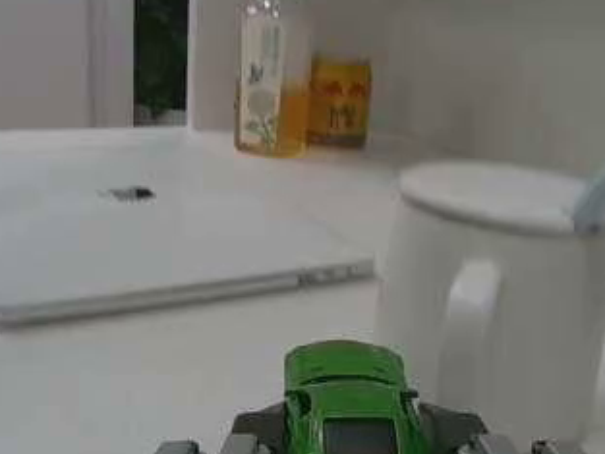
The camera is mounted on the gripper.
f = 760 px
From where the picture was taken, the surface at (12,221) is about 18.3 inches away.
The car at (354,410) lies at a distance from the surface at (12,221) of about 13.5 inches.
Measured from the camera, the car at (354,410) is 7.2 inches away.
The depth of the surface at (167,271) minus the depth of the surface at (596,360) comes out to 4.7 inches.
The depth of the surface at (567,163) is 26.3 inches.
